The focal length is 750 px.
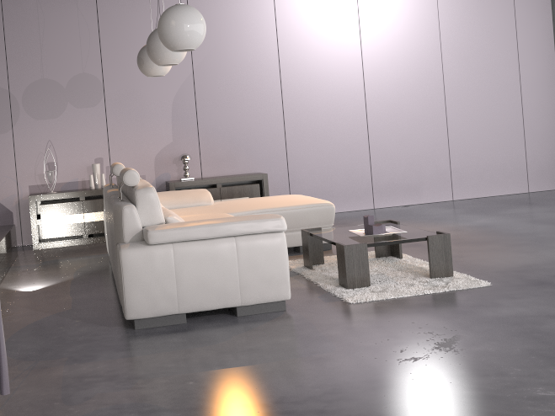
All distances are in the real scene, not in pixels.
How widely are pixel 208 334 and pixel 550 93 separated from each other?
22.7 feet

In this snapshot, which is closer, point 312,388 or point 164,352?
point 312,388

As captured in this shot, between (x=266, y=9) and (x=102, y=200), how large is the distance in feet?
9.33

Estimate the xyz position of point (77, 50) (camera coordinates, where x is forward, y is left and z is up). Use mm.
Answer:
(7851, 2161, 1707)

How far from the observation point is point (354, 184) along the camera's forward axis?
8.78m

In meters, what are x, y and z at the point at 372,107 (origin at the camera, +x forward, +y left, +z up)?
(8.77, -1.11, 1.18)

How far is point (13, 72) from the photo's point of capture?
25.2 ft

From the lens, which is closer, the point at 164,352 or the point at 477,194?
the point at 164,352

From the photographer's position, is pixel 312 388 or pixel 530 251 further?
pixel 530 251

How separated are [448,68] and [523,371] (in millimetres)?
6446

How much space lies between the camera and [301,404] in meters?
2.83

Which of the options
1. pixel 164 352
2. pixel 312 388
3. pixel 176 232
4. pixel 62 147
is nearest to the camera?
pixel 312 388

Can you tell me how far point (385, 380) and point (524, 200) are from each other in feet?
19.9

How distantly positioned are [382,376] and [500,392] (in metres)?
0.46

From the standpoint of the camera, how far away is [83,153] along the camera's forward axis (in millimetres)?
7956

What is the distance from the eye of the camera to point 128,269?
13.1 feet

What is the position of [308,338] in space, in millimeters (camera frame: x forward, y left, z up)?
(3678, -146, -627)

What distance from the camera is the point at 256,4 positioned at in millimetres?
8309

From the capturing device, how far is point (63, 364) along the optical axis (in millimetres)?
3516

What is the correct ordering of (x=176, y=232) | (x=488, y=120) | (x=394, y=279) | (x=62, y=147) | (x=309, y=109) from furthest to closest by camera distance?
(x=488, y=120) → (x=309, y=109) → (x=62, y=147) → (x=394, y=279) → (x=176, y=232)

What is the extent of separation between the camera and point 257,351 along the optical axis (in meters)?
3.53

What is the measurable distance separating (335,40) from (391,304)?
16.3 ft

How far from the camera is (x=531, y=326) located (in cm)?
365
